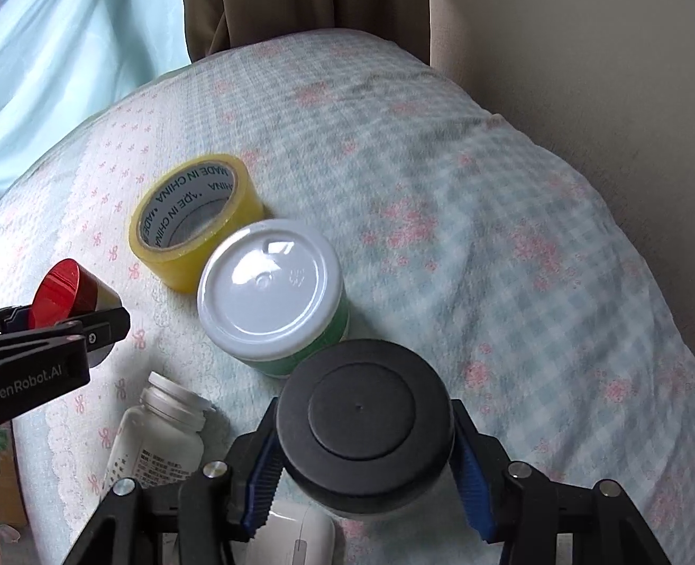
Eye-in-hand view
The spot at pixel <341, 47> is at a depth of 40.0 cm.
The image puts the spot at pixel <467, 372> at a depth of 15.7 cm.
In the comparison between the spot at pixel <530, 392> and the spot at pixel <483, 183>, the closer to the camera is the spot at pixel <530, 392>.
Checking the spot at pixel <164, 280> against the spot at pixel <120, 466>, the one with less depth is the spot at pixel <120, 466>.
Measured from the camera, the spot at pixel <309, 283> is 13.8 cm away.
